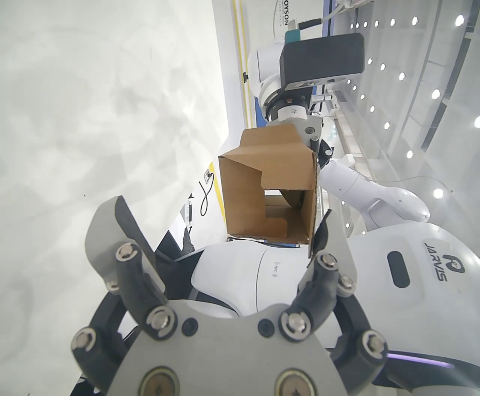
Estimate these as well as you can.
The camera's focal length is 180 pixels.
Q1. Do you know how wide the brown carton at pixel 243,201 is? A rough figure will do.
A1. ~8 centimetres.

